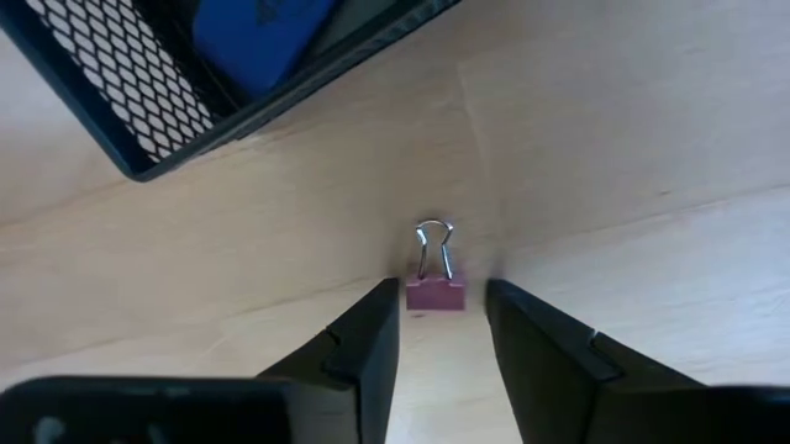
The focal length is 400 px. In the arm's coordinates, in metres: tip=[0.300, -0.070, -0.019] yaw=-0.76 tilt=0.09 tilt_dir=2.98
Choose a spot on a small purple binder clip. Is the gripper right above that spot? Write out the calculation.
Small purple binder clip: at (435, 292)
Spot straight below the gripper: (435, 295)
Error right in the picture ≈ -0.001 m
Error up in the picture ≈ 0.008 m
Picture right, in the arm's axes = (cos(yaw), sin(yaw)) = (cos(-0.76), sin(-0.76)) = (0.725, -0.689)
Picture up, in the arm's axes = (-sin(yaw), cos(yaw)) = (0.689, 0.725)
Move = error right · picture right + error up · picture up = -0.001 · (0.725, -0.689) + 0.008 · (0.689, 0.725) = (0.005, 0.006) m
Goal = tip + move = (0.300, -0.070) + (0.005, 0.006) = (0.305, -0.064) m
Length of the move = √(0.005² + 0.006²) = 0.008 m
Lined up (within 0.02 m)? 0.008 < 0.02, so yes
